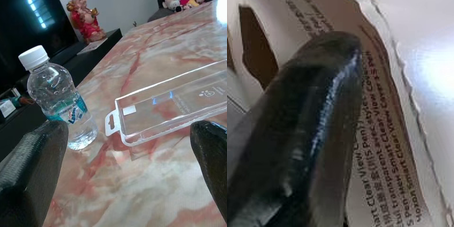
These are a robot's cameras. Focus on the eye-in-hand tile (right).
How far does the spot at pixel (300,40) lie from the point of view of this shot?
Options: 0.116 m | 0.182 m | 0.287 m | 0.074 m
0.116 m
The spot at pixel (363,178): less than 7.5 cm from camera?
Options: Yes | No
No
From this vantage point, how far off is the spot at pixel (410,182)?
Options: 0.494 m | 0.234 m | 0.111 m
0.111 m
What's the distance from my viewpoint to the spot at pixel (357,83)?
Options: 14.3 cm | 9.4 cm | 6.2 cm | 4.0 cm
9.4 cm
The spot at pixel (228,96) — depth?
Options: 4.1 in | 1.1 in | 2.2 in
4.1 in
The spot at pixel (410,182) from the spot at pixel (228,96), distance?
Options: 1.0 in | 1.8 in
1.8 in
